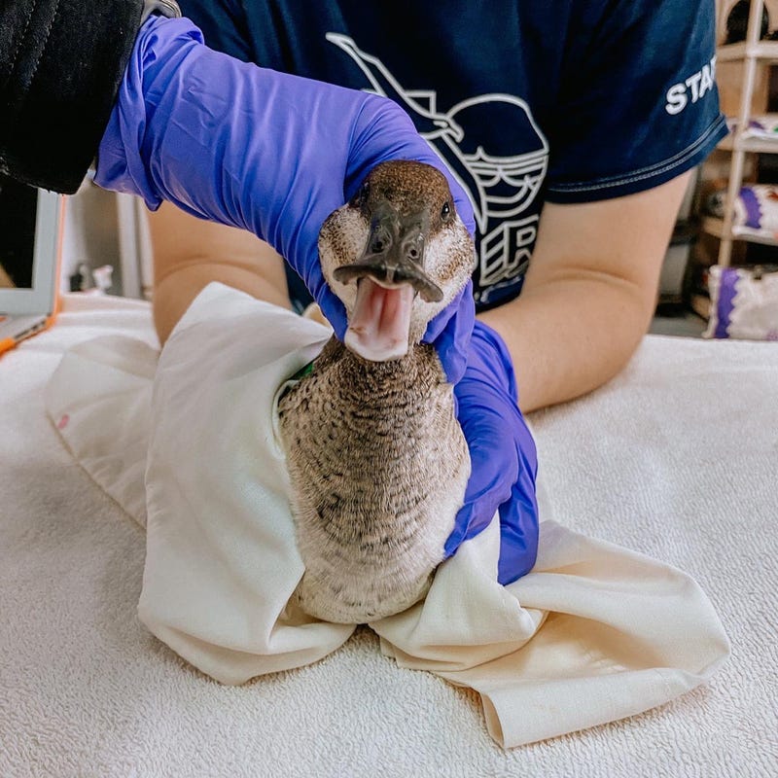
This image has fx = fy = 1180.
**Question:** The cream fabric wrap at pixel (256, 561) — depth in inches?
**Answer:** 18.2 inches

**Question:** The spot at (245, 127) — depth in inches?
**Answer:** 19.6 inches

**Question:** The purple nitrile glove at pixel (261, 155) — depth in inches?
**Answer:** 19.6 inches

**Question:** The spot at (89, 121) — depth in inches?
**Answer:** 18.5 inches

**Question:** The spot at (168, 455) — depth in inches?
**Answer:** 19.9 inches

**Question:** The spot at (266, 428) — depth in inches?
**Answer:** 18.6 inches

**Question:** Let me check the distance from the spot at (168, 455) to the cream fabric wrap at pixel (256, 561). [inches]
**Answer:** 2.9 inches

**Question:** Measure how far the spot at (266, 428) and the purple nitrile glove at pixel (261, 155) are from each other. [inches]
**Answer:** 4.6 inches

